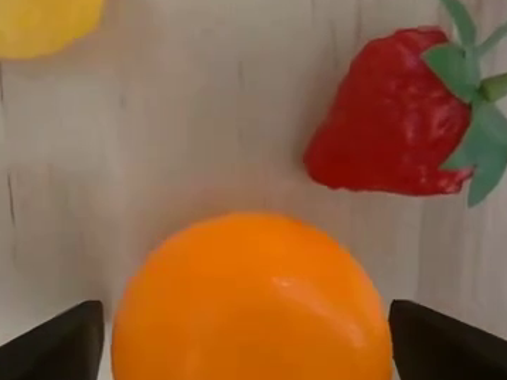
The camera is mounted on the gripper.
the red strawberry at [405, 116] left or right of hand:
right
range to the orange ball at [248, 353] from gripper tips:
1.0 inches
